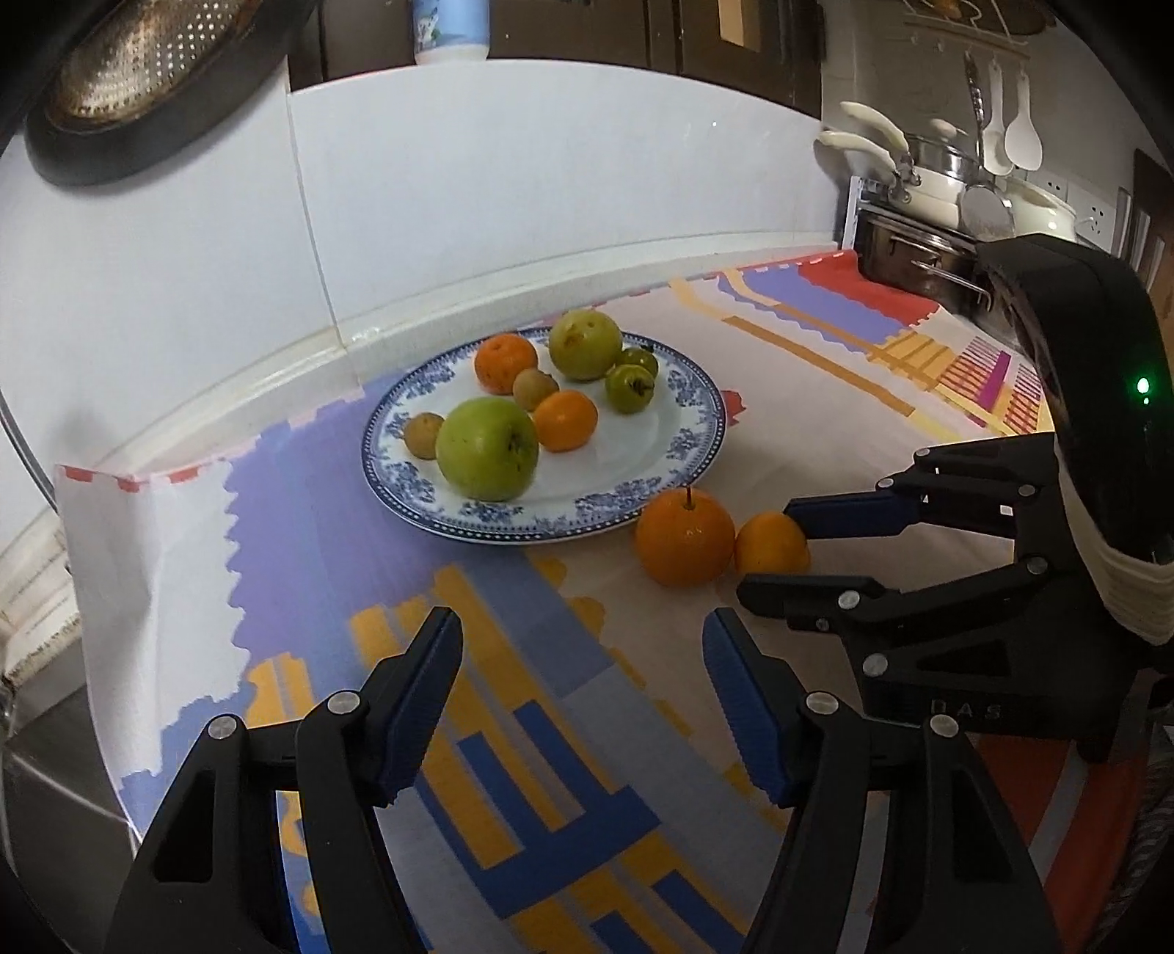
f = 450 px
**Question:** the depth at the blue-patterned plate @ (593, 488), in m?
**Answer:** I'd say 0.22 metres.

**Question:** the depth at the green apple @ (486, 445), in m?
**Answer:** I'd say 0.19 metres.

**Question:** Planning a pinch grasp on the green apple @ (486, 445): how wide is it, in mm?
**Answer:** It's about 48 millimetres across.

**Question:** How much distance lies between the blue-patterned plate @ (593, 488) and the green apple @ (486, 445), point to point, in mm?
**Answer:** Around 57 millimetres.

